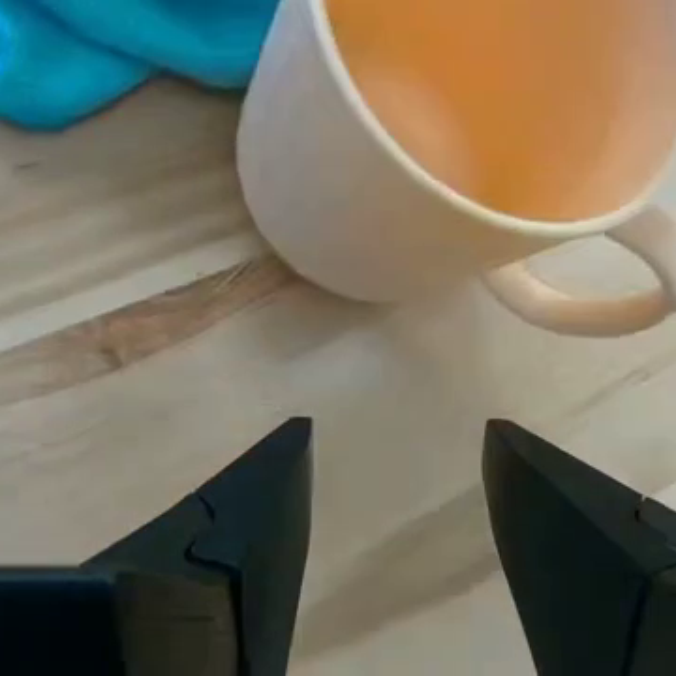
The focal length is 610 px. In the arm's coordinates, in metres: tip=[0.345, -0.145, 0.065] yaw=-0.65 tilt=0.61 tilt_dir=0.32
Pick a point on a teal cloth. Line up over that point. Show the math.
Teal cloth: at (38, 59)
Where the gripper would land: (292, 441)
Gap right in the picture ~ -0.074 m
Gap up in the picture ~ 0.099 m
Picture right, in the arm's axes = (cos(yaw), sin(yaw)) = (cos(-0.65), sin(-0.65)) = (0.796, -0.605)
Picture up, in the arm's axes = (-sin(yaw), cos(yaw)) = (0.605, 0.796)
Move = gap right * picture right + gap up * picture up = -0.074 * (0.796, -0.605) + 0.099 * (0.605, 0.796) = (0.001, 0.124) m
New position = tip + move = (0.345, -0.145) + (0.001, 0.124) = (0.346, -0.021) m
Length of the move = sqrt(0.001**2 + 0.124**2) = 0.124 m
Lined up before the move (within 0.02 m)? 0.124 >= 0.02, so no
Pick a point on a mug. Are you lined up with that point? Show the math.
Mug: at (464, 128)
Where the gripper would land: (292, 441)
Gap right in the picture ~ 0.043 m
Gap up in the picture ~ 0.093 m
Picture right, in the arm's axes = (cos(yaw), sin(yaw)) = (cos(-0.65), sin(-0.65)) = (0.796, -0.605)
Picture up, in the arm's axes = (-sin(yaw), cos(yaw)) = (0.605, 0.796)
Move = gap right * picture right + gap up * picture up = 0.043 * (0.796, -0.605) + 0.093 * (0.605, 0.796) = (0.090, 0.048) m
New position = tip + move = (0.345, -0.145) + (0.090, 0.048) = (0.435, -0.097) m
Length of the move = sqrt(0.090**2 + 0.048**2) = 0.102 m
Lined up (within 0.02 m)? 0.102 >= 0.02, so no
